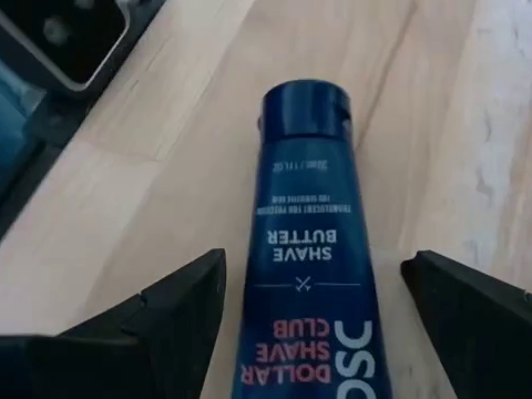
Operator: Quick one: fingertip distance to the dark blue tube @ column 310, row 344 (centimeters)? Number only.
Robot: 2.9
